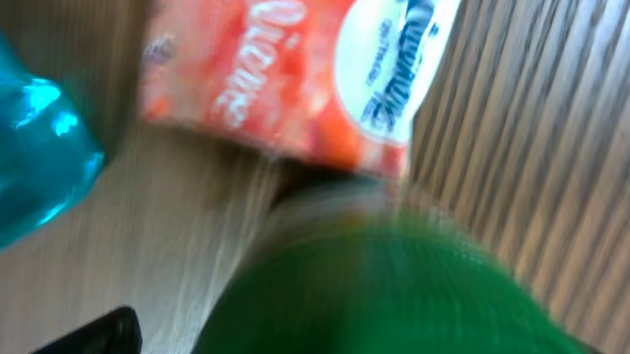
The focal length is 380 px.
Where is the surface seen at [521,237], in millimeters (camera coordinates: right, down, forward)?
(68, 20, 122)

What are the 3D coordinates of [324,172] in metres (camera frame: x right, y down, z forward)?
(0.003, -0.001, 0.121)

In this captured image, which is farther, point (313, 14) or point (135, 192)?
point (135, 192)

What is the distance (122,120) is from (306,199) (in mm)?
66

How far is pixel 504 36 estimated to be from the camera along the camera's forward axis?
11.1 cm

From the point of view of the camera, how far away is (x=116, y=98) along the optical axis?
0.122 metres

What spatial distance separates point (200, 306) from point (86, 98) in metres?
0.080

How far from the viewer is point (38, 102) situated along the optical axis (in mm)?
102

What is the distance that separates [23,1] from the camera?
11.8 centimetres

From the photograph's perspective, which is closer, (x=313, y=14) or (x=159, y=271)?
(x=313, y=14)

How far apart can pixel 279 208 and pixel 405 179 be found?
4.2 cm

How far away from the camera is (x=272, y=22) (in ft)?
0.291

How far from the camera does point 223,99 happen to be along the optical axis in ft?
0.306

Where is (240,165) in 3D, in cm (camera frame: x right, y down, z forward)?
(-2.4, -0.4, 12.4)

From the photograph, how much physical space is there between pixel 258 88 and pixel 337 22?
0.024 m

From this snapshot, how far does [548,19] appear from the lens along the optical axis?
0.110m

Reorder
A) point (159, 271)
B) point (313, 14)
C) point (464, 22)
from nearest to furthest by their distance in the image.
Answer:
point (313, 14) < point (464, 22) < point (159, 271)

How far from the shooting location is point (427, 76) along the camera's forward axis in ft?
0.309

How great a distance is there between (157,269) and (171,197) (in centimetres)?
2.7

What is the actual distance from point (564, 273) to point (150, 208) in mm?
142

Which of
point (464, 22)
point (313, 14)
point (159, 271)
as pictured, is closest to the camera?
point (313, 14)

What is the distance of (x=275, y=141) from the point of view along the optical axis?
0.095 meters

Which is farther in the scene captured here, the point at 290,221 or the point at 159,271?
the point at 159,271
